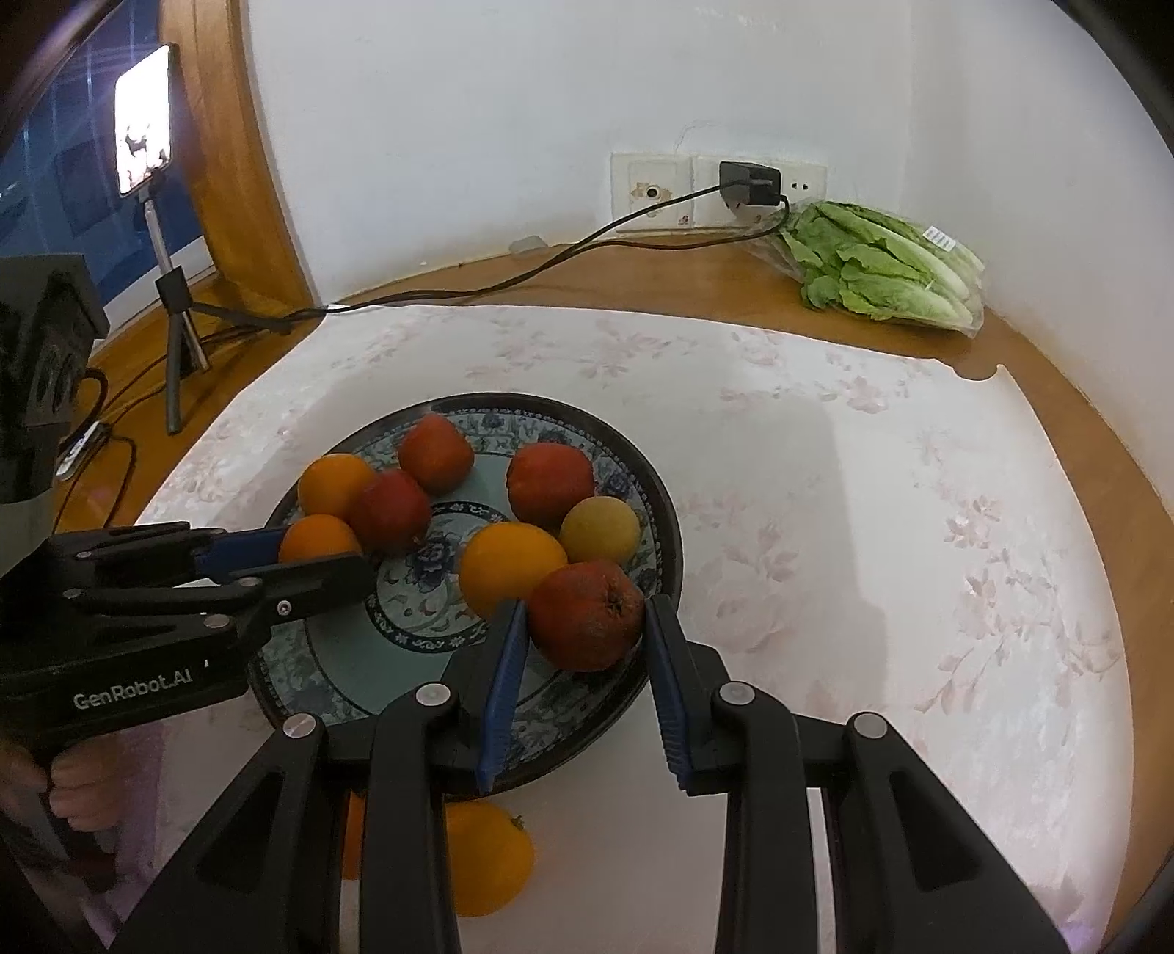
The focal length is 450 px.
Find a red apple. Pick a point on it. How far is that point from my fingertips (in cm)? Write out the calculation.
Where the fingertips would meet: at (591, 619), depth ≈ 12.9 cm
Red apple: at (587, 615), depth ≈ 11.0 cm
Forward = object depth − fingertip depth = 11.0 − 12.9 = -1.9 cm
Right of the fingertips ≈ -0.1 cm
Down from the fingertips ≈ -0.6 cm
Total distance = √(forward² + right² + down²) = √((-1.9)² + (-0.1)² + (-0.6)²) = 2.0 cm
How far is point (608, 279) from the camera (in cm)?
35.4
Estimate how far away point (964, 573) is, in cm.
14.3
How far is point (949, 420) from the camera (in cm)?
20.4
